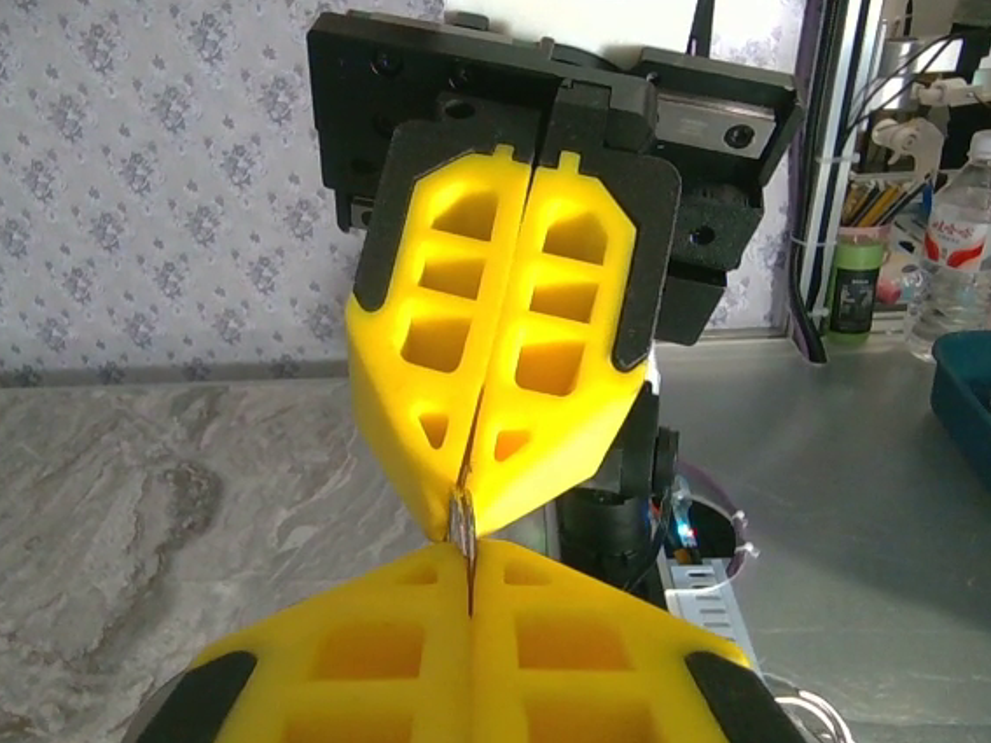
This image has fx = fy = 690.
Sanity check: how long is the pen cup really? 124 mm
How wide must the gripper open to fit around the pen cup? 45 mm
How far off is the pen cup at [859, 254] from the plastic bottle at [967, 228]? 98 mm
